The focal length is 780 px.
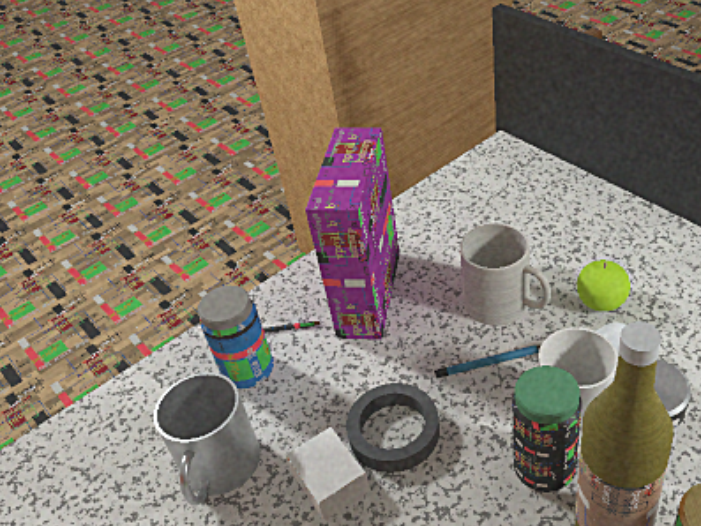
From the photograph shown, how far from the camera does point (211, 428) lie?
3.088ft

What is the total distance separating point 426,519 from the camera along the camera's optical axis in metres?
0.82

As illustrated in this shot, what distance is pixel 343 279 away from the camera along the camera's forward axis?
94.7 centimetres

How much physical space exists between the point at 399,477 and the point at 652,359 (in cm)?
37.7

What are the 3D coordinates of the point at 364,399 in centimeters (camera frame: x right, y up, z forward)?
(1.7, -16.0, 91.7)

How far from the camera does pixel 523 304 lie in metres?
0.99

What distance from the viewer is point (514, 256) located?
1.01m

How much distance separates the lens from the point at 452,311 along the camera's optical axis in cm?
102.9

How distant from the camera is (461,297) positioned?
1.04 meters

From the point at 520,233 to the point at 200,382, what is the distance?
16.71 inches

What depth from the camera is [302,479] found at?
33.03 inches

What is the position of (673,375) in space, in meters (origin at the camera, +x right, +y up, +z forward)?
(0.366, -0.128, 0.857)

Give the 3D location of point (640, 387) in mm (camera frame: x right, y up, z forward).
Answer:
(225, -97, 589)

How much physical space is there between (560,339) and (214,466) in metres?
0.40

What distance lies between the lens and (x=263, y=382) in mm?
993
